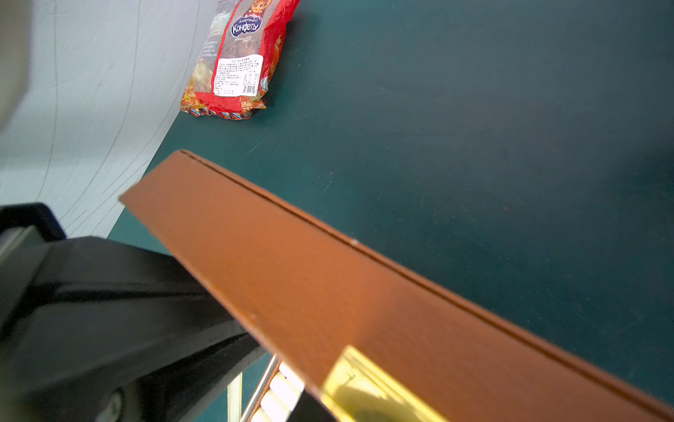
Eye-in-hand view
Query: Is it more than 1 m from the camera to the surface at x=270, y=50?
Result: no
